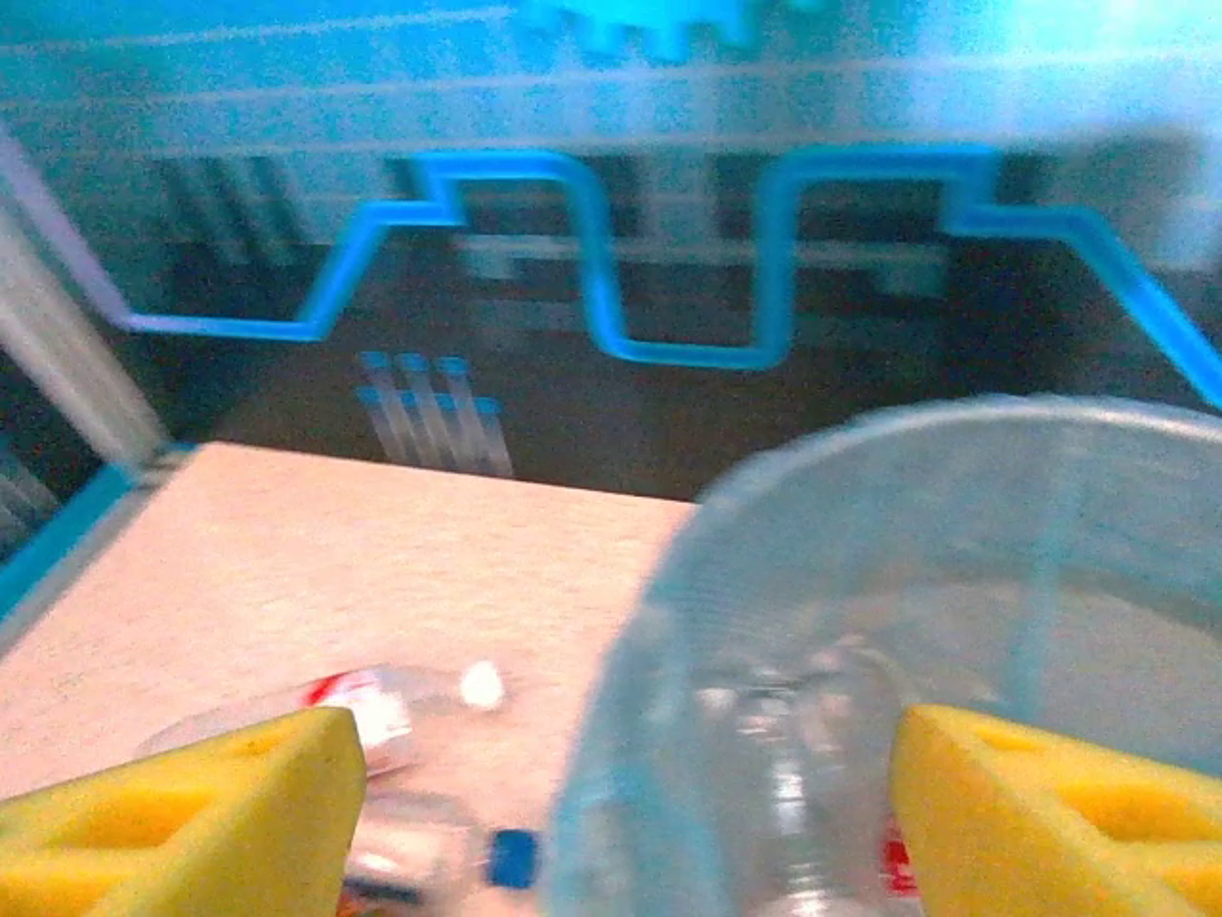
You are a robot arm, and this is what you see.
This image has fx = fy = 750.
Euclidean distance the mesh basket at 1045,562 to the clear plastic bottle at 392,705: 367mm.
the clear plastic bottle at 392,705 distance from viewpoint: 460mm.
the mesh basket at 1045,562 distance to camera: 290mm.
